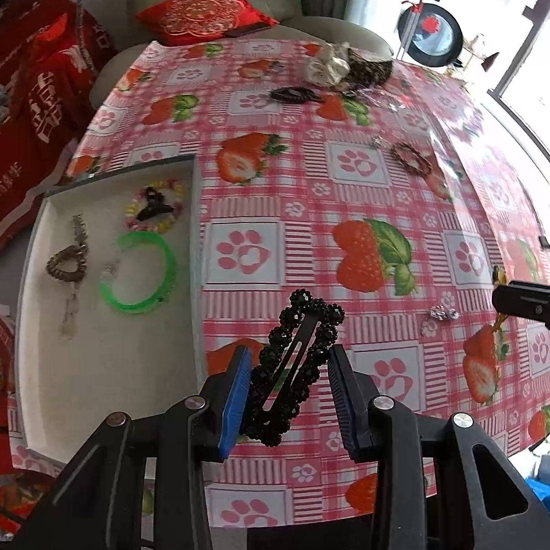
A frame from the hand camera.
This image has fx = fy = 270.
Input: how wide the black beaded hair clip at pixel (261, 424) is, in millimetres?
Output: Something like 28 millimetres.
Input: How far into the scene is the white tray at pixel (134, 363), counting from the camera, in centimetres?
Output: I'd estimate 20 centimetres.
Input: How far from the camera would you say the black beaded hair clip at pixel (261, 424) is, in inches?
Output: Roughly 4 inches from the viewpoint.
